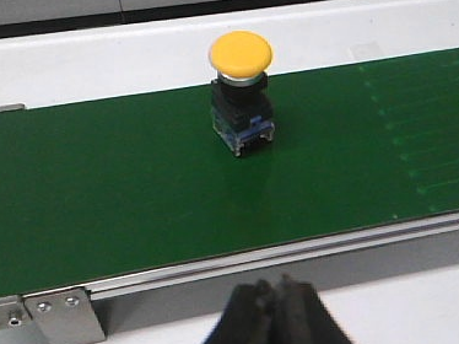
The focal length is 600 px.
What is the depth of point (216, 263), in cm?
35.6
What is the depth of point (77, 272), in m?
0.346
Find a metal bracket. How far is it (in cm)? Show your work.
Location: (63, 313)
Edge pixels: (37, 324), (93, 312)
Span in the image = √((93 - 37)² + (324 - 312)²) = 57 px
True span ≈ 3.3 cm
Depth = focal length × true span / span in the image = 600 × 3.3 / 57 = 34.7 cm
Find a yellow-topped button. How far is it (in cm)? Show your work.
Location: (239, 53)
Edge pixels: (210, 54), (271, 54)
Span in the image = 271 - 210 = 61 px
True span ≈ 3.6 cm
Depth = focal length × true span / span in the image = 600 × 3.6 / 61 = 35.4 cm
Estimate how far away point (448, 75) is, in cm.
45.5
